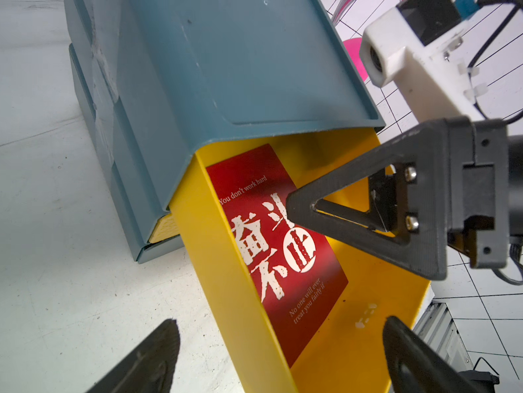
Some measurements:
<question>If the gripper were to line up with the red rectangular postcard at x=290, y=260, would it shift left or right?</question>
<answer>Right</answer>
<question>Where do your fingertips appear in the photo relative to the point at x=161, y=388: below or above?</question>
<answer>Above</answer>
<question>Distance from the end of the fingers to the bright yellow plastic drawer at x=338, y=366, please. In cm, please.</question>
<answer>~7.4cm</answer>
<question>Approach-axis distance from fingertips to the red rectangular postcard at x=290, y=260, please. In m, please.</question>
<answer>~0.075m</answer>
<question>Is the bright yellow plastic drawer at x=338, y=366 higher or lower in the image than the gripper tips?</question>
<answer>Lower</answer>
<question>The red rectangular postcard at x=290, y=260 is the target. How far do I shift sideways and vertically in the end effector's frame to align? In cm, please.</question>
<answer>Right by 1.2cm, down by 3.2cm</answer>
